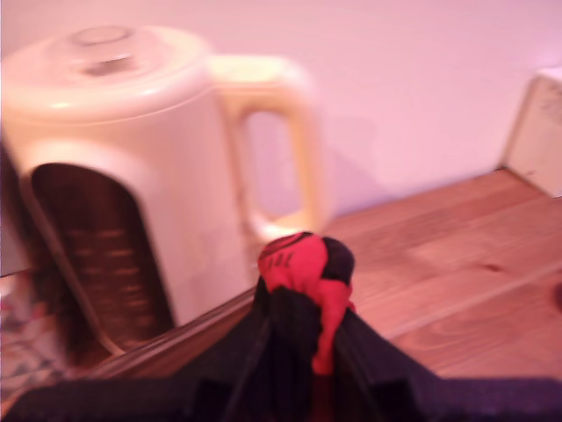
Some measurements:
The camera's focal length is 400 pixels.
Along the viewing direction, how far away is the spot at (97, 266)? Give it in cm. About 27 cm.
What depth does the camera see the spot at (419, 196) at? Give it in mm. About 555 mm.
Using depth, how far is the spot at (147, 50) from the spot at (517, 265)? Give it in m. About 0.43 m.
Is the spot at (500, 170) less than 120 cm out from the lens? Yep.
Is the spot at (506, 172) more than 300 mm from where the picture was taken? Yep.
